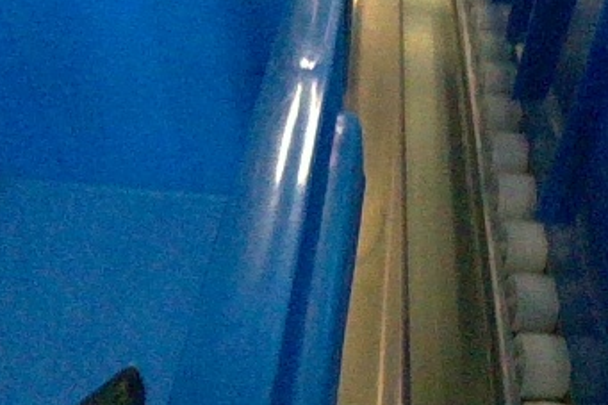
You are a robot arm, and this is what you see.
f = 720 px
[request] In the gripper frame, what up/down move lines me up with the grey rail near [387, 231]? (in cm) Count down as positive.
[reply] 9.8
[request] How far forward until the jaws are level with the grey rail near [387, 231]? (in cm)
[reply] 21.1
